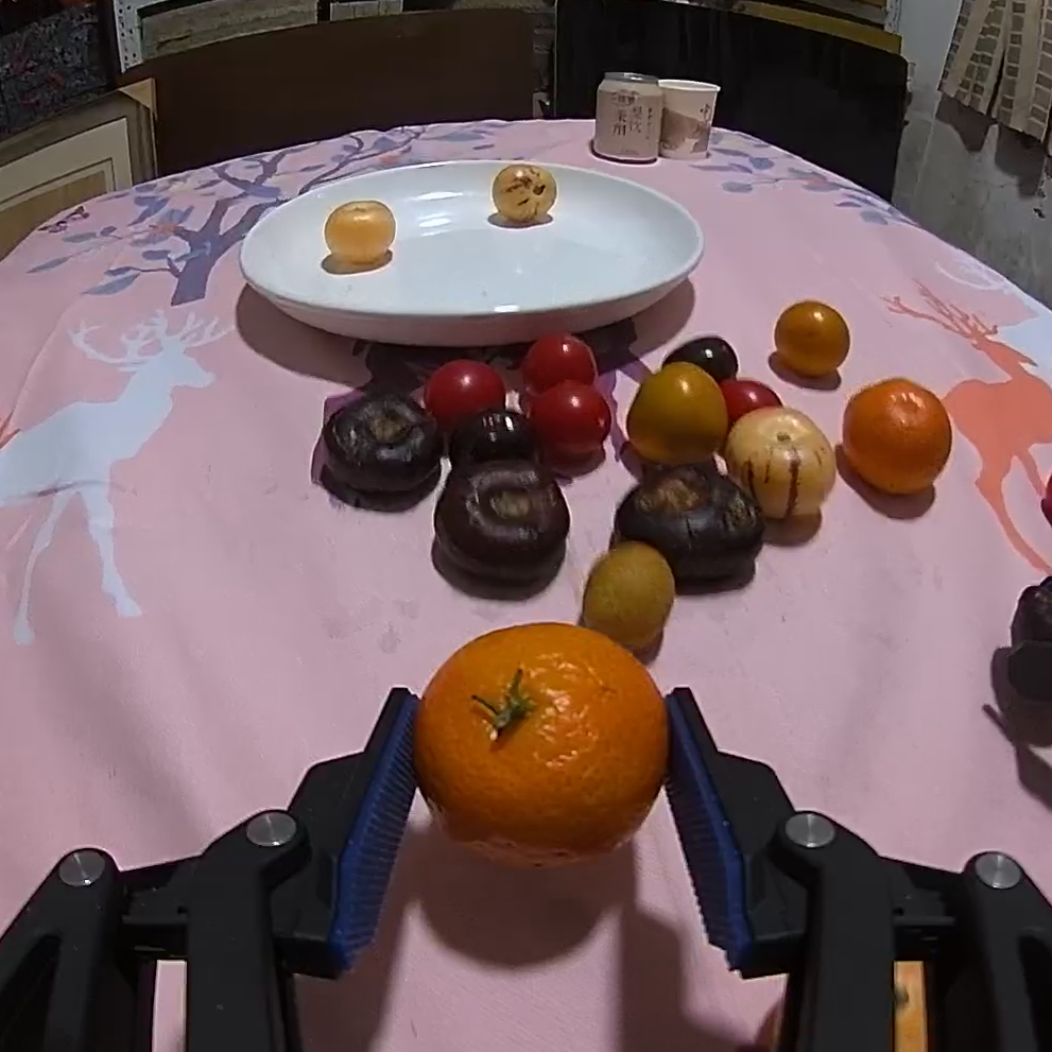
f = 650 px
<question>What is the depth value of the mandarin? Roughly is fine.</question>
<answer>4 in</answer>
<question>Compare the white oval plate with the pink tablecloth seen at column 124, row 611: which one is closer to the camera?</question>
<answer>the pink tablecloth</answer>
<question>I'm wondering whether the mandarin is less wide than 0.81 in. Return a boolean.</question>
<answer>false</answer>
<question>Could you work out the distance between the white oval plate seen at column 602, row 272 and the mandarin seen at column 544, row 744? Roughly is fine.</question>
<answer>12 in</answer>
